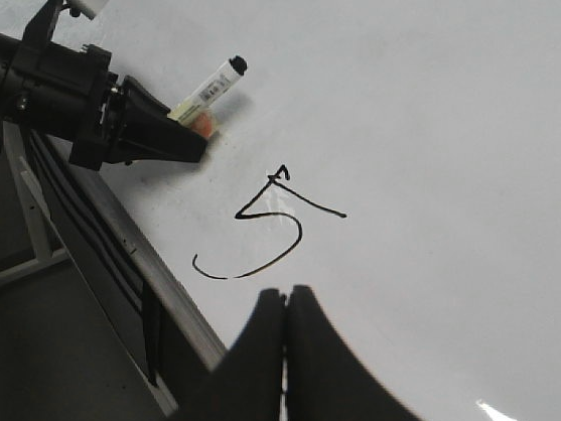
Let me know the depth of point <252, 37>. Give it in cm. 41.2 cm
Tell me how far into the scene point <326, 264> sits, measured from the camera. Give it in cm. 33.8 cm
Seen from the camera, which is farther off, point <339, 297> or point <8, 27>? point <8, 27>
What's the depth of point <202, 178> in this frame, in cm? 40.3 cm
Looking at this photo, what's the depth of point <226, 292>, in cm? 37.0 cm
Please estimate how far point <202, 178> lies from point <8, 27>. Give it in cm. 36.1 cm
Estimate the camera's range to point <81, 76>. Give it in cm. 32.3 cm
